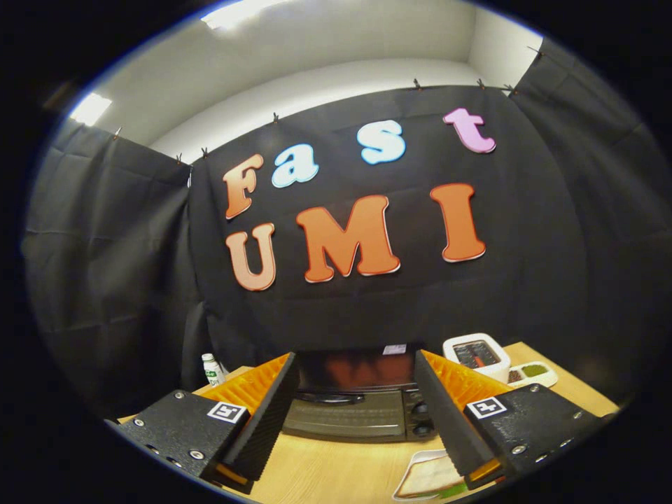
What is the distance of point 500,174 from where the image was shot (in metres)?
0.626

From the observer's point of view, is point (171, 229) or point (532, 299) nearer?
point (532, 299)

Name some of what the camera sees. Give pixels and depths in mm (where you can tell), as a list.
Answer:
- light wooden table [350,470]
- white kitchen scale [476,354]: 348 mm
- white plate [428,456]

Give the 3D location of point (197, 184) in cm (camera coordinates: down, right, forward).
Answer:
(-45.0, -80.7, 109.2)

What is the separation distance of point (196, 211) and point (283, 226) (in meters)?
0.596

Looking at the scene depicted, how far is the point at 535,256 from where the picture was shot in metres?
0.559

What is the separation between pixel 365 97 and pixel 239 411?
3.987ft

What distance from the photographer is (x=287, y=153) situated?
0.920 meters

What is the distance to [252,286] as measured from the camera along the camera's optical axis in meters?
0.887

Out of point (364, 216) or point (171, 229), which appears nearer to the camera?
point (364, 216)

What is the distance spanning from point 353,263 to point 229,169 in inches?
34.08

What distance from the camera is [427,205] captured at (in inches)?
27.71

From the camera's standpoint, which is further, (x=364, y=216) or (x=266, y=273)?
(x=266, y=273)

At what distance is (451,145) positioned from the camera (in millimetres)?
695

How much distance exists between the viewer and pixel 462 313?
0.627 m

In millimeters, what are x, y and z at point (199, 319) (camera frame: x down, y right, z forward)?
(355, -660, 907)

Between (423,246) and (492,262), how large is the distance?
0.244 metres

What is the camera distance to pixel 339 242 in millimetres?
783
